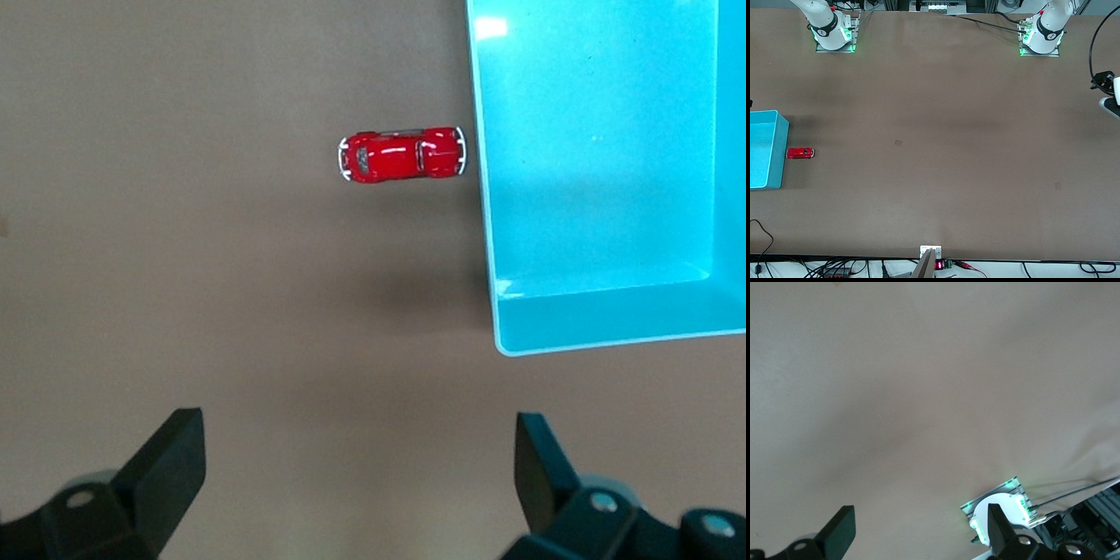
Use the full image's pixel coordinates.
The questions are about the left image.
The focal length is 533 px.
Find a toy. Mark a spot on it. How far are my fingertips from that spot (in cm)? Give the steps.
Where the fingertips would meet: at (364, 425), depth: about 16.4 cm
Toy: at (401, 156), depth: about 44.7 cm
Ahead = object depth - fingertip depth = 44.7 - 16.4 = 28.3 cm
Right of the fingertips: about 1.2 cm
Down from the fingertips: about -12.4 cm
Distance = sqrt(ahead^2 + right^2 + down^2) = sqrt(28.3^2 + 1.2^2 + (-12.4)^2) = 30.9 cm
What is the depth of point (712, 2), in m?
0.464
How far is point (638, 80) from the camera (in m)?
0.481
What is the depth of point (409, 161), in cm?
44.8
